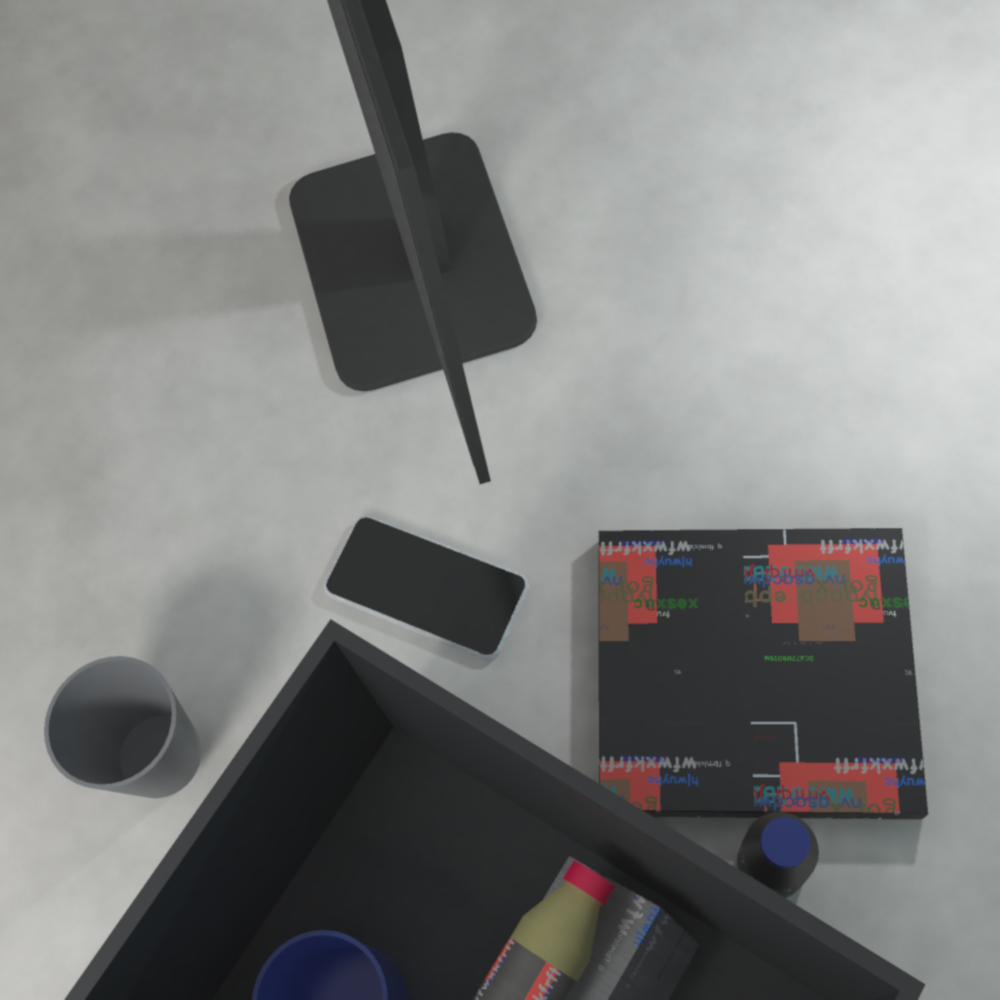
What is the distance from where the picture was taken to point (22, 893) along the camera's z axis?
993 mm

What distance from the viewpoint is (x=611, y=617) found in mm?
1009

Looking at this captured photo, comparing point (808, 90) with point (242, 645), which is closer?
point (242, 645)

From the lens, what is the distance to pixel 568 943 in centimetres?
82.0

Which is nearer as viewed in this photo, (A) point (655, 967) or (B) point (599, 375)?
(A) point (655, 967)

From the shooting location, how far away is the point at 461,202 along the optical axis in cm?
117.5

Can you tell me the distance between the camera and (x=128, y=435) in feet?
3.703

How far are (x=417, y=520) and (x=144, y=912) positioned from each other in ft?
1.315

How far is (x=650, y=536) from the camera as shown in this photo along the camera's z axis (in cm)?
103.0

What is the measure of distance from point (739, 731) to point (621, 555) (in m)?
0.154

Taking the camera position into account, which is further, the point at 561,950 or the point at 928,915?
the point at 928,915

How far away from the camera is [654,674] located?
98.9 cm

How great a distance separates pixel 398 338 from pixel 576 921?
0.504 m

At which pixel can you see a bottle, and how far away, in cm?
(779, 852), 85.7 cm

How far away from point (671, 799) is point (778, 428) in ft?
1.004

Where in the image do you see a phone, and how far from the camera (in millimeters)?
(427, 587), 1046 millimeters

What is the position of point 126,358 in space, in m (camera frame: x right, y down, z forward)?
(-0.311, -0.118, 1.157)

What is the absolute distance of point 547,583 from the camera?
1.047 meters

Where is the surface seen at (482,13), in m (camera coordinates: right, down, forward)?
(-0.016, -0.443, 1.264)
